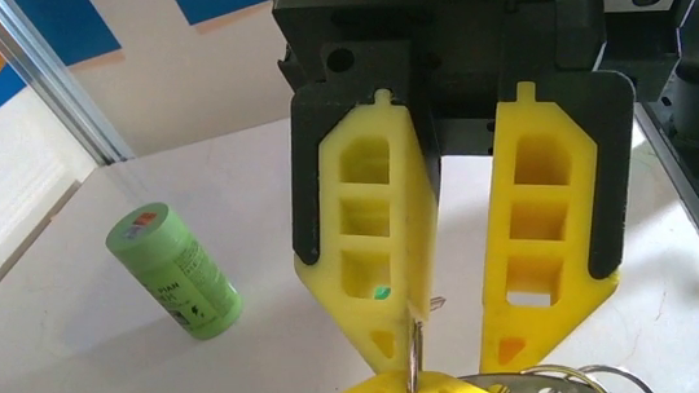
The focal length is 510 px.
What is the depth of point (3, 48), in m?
0.678
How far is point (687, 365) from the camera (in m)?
0.278
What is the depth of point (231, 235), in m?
0.506
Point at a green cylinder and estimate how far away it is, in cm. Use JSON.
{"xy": [150, 241], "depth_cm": 34.6}
